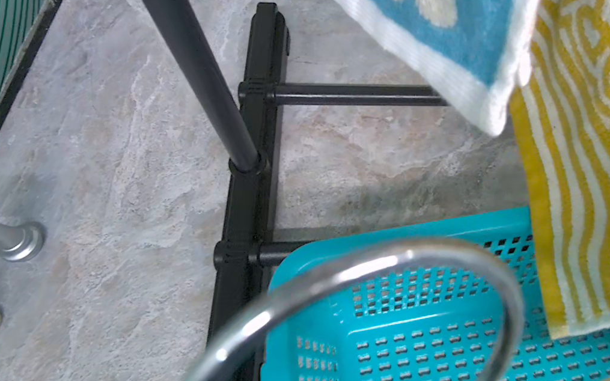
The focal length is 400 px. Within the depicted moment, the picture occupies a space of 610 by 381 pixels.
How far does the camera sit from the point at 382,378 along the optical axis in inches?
12.62

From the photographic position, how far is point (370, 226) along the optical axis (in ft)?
1.229

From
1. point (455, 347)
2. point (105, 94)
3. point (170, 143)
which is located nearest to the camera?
point (455, 347)

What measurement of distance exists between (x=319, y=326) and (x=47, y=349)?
0.723ft

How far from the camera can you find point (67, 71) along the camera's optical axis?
1.628ft

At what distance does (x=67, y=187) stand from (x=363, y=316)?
29.7 cm

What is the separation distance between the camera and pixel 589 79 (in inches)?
6.74

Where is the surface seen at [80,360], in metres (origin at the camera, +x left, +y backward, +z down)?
(0.165, -0.366, 0.121)

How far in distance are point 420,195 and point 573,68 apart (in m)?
0.206

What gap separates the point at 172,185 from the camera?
41.9 cm

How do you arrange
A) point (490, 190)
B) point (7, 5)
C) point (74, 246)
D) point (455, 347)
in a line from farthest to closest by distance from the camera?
point (7, 5) > point (74, 246) > point (490, 190) > point (455, 347)

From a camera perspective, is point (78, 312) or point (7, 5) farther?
point (7, 5)

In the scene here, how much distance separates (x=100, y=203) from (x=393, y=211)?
267 mm

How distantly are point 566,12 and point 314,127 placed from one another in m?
0.272

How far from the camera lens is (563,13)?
191 millimetres

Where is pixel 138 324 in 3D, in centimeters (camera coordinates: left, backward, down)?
(12.6, -37.1, 10.0)

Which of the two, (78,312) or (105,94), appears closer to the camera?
(78,312)

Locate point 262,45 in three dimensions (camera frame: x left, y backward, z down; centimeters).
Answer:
(3.9, -43.3, -14.0)

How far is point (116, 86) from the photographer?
0.479 meters

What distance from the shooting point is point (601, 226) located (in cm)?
17.1

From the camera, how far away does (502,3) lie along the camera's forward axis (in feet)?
0.303

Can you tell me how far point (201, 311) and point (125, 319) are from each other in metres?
0.059

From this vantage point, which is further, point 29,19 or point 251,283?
point 29,19
